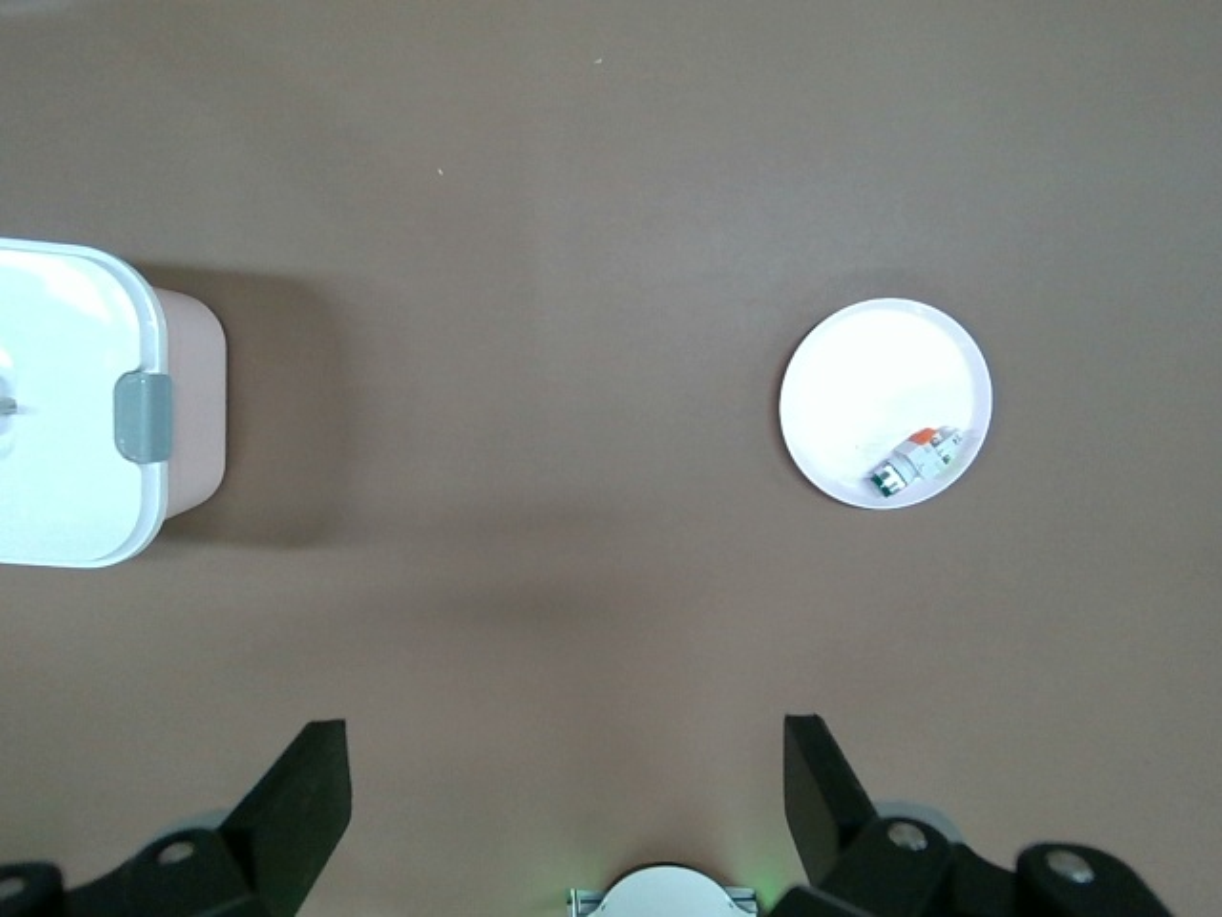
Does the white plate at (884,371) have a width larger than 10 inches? No
